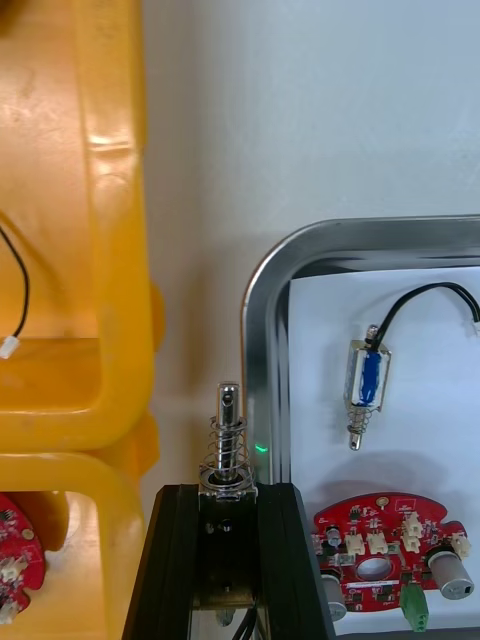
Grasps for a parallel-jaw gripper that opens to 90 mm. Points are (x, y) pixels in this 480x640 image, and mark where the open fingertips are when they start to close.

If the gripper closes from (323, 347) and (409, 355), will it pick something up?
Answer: Yes

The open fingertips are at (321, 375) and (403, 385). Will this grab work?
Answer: Yes

